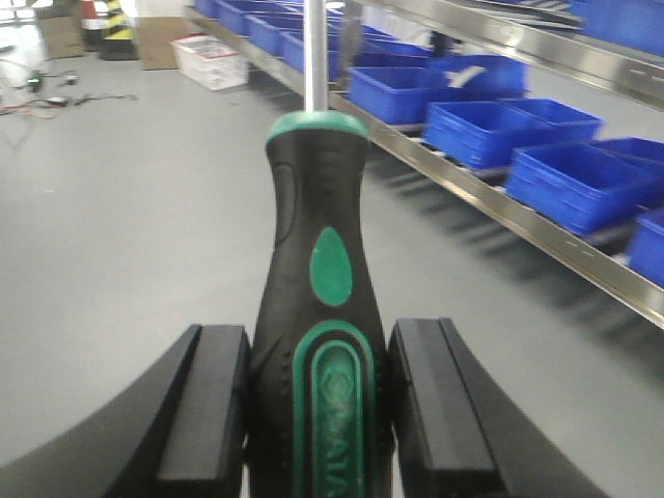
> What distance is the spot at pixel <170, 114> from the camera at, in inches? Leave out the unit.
115.8
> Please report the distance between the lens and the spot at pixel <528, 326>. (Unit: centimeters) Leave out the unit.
170.6
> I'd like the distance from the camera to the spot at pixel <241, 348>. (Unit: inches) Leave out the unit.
4.1
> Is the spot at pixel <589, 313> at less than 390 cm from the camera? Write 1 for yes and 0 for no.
1
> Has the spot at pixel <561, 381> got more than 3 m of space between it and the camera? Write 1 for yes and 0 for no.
0
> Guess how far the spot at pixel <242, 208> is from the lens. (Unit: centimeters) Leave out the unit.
218.8
